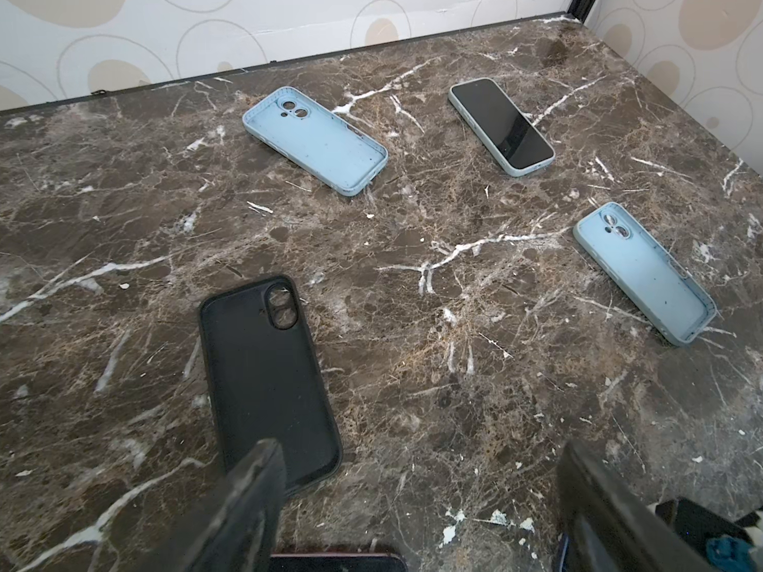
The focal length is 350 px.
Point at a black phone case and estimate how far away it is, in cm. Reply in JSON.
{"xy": [261, 363], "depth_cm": 25.9}
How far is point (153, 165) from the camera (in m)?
0.33
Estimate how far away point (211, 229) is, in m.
0.31
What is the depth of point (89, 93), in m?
0.38
